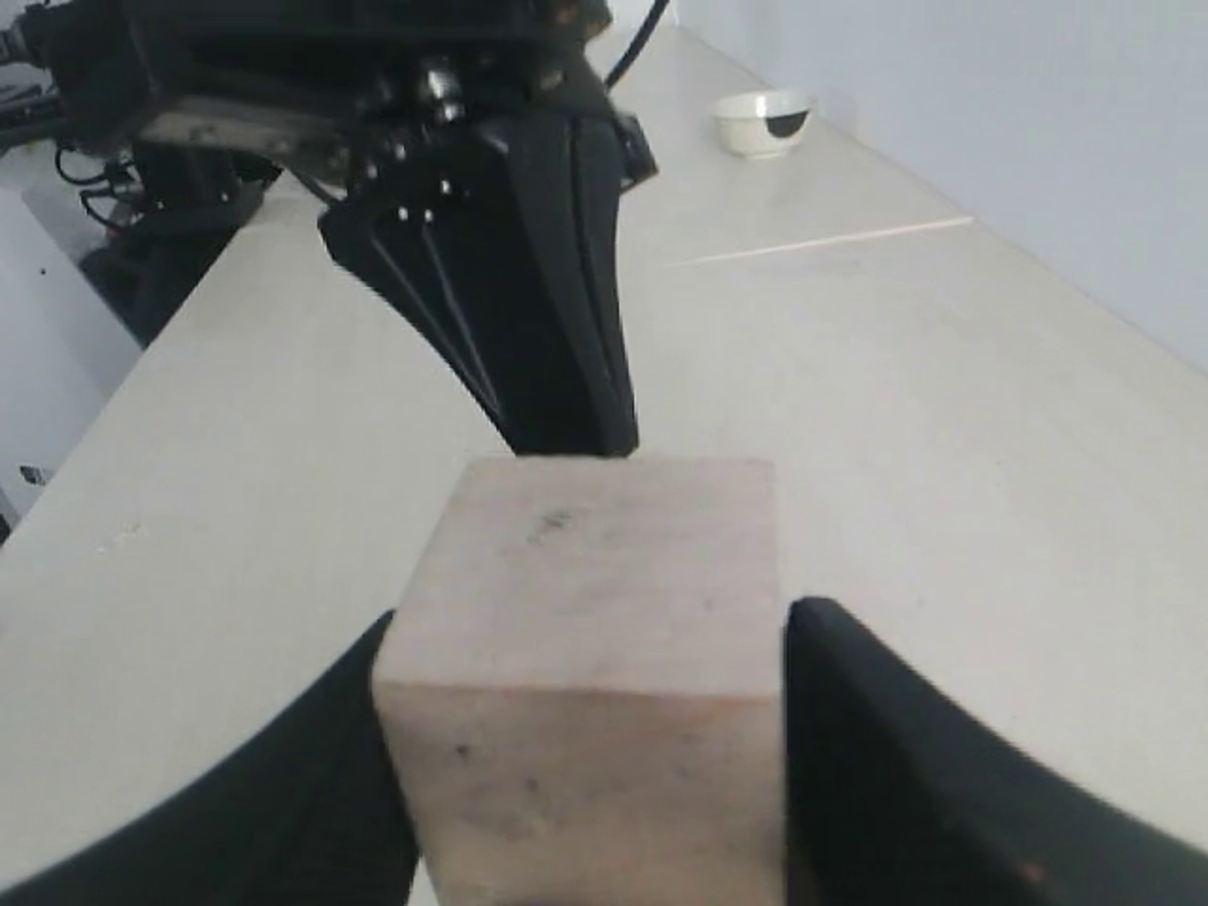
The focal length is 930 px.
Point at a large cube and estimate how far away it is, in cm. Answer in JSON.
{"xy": [576, 678], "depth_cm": 9.2}
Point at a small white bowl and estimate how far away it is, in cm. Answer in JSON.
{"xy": [761, 123], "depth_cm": 102.9}
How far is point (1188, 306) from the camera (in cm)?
56.0
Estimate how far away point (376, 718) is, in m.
0.101
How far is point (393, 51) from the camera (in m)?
0.173
